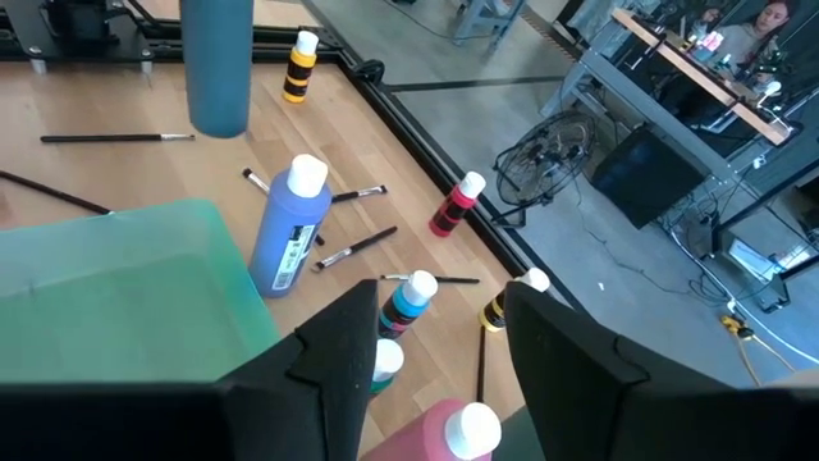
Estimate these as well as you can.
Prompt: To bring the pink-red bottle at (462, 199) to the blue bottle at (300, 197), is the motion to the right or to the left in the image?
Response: Left.

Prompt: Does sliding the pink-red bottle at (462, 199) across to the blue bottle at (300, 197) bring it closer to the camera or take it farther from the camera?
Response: Closer.

